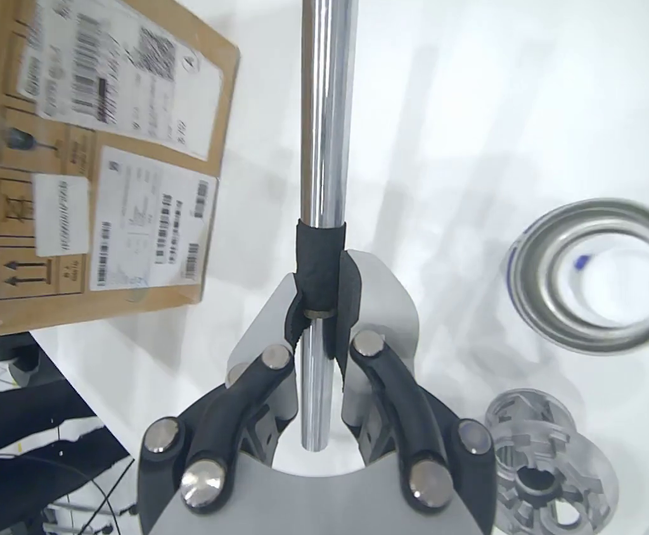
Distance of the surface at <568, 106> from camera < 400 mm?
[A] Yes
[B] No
[A]
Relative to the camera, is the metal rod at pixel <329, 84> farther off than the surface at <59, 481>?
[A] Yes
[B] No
[B]
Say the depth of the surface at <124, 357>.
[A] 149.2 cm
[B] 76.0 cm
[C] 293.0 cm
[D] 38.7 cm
[D]
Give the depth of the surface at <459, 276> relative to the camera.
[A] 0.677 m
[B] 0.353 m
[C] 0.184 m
[C]
